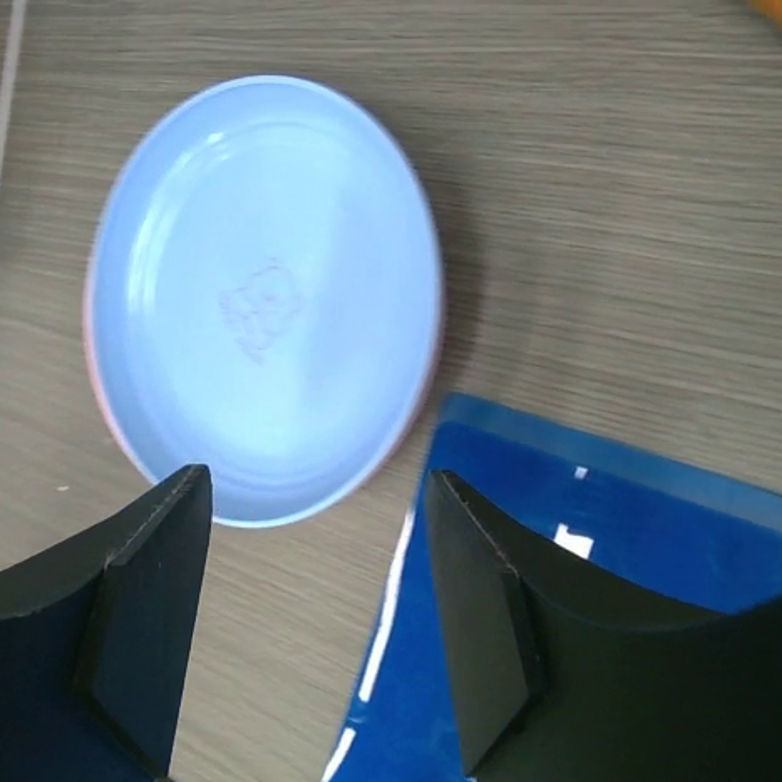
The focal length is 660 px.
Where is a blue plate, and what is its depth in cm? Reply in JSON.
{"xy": [267, 285], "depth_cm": 30.8}
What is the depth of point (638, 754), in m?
0.054
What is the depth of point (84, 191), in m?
0.384
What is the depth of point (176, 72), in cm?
34.8
